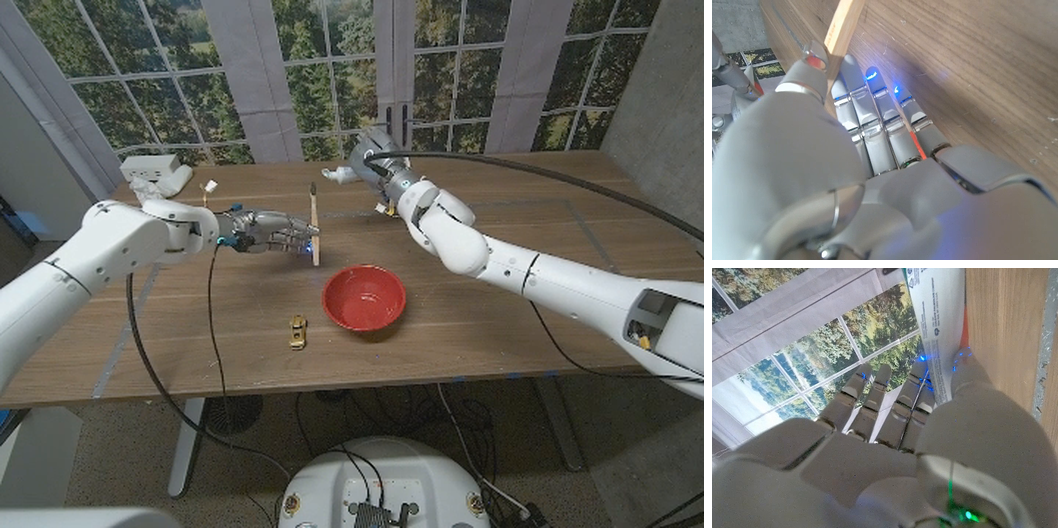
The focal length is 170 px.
I'd like the distance from the camera to the spot at pixel 840,339.
[A] 24.7 cm
[B] 44.8 cm
[B] 44.8 cm
Please report the distance between the lens and the spot at pixel 911,429.
[A] 12.3 cm
[B] 121.4 cm
[C] 26.3 cm
[D] 56.5 cm
[A] 12.3 cm
what depth is the spot at pixel 994,383 at
[A] 98.0 cm
[B] 62.1 cm
[C] 154.5 cm
[D] 39.4 cm
[D] 39.4 cm
